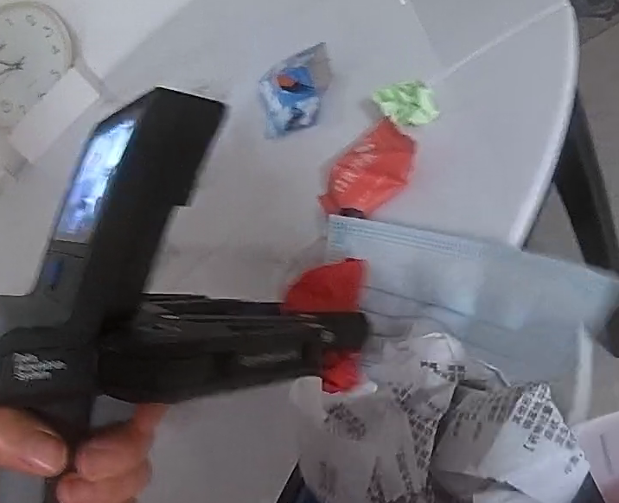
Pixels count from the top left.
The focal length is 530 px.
<question>Camera distance of pixel (594, 111)? Reply in plain English.</question>
<answer>The distance between the lens and pixel (594, 111) is 126.0 centimetres.</answer>
<question>What is the distance between the camera and pixel (598, 453)? Reply in plain English.</question>
<answer>Measured from the camera, pixel (598, 453) is 41.2 centimetres away.</answer>
<question>Which is at a greater distance from the camera, pixel (444, 491) or pixel (300, 369)? Reply in plain English.</question>
<answer>In terms of distance to the camera, between pixel (444, 491) and pixel (300, 369) the larger belongs to pixel (300, 369).</answer>
<question>How far from pixel (598, 453) is pixel (444, 491)? Reply in plain English.</question>
<answer>The estimated distance from pixel (598, 453) to pixel (444, 491) is 42.7 centimetres.</answer>
<question>What's the length of the vector from pixel (422, 498) to pixel (203, 257)? Reply in plain English.</question>
<answer>The distance from pixel (422, 498) to pixel (203, 257) is 34.1 centimetres.</answer>
<question>Of pixel (422, 498) and pixel (203, 257), which one is farther from the camera? Reply in plain English.</question>
<answer>Ranking pixel (203, 257) and pixel (422, 498) by depth, the farther comes out as pixel (203, 257).</answer>
